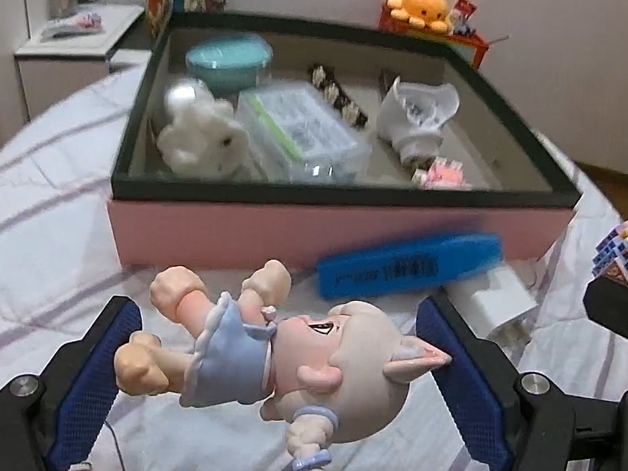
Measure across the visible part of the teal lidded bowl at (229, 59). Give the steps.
Physical size ~ 6.8 cm
Edge pixels: (192, 76), (272, 52)
Size in the image = sqrt((272 - 192)**2 + (76 - 52)**2) = 84 px
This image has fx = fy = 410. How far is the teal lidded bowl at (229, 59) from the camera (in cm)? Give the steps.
Distance = focal length * physical size / size in the image = 410 * 6.8 / 84 = 33.2 cm
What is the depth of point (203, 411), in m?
0.153
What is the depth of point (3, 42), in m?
0.890
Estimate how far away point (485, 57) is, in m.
1.365
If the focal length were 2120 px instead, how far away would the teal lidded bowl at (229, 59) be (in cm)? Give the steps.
Distance = focal length * physical size / size in the image = 2120 * 6.8 / 84 = 171.6 cm
